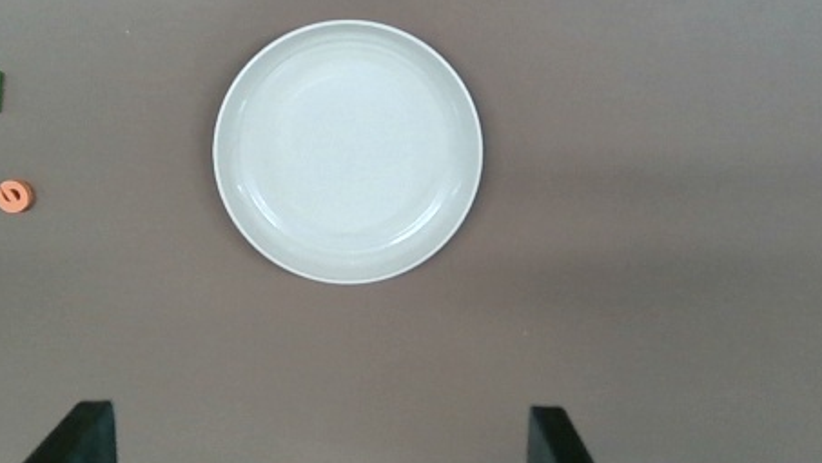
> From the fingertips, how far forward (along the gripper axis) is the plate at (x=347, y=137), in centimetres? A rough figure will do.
38
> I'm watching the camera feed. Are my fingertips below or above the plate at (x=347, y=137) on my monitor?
below
